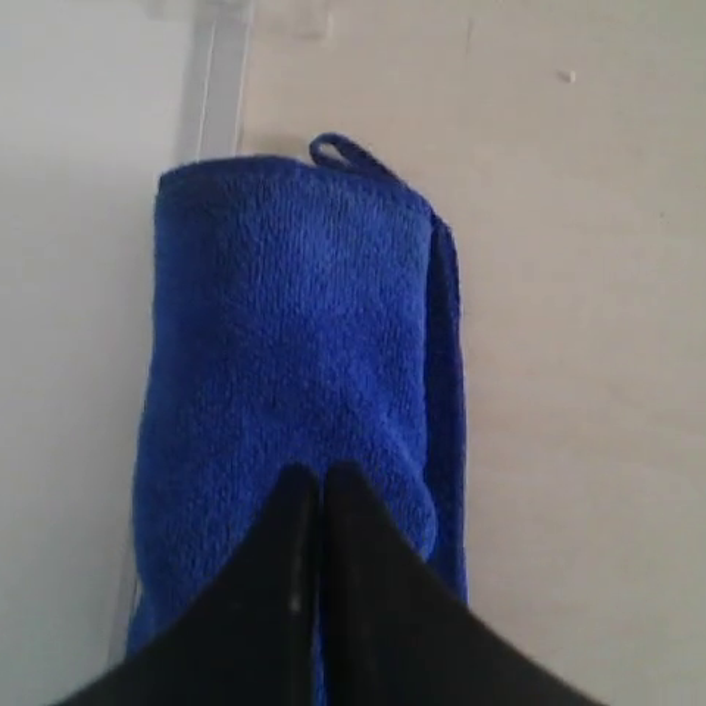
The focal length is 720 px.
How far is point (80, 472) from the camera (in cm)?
17.9
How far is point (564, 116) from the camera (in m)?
0.210
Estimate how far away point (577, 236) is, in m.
0.202
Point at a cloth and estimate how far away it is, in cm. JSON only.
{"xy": [306, 312], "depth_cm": 15.2}
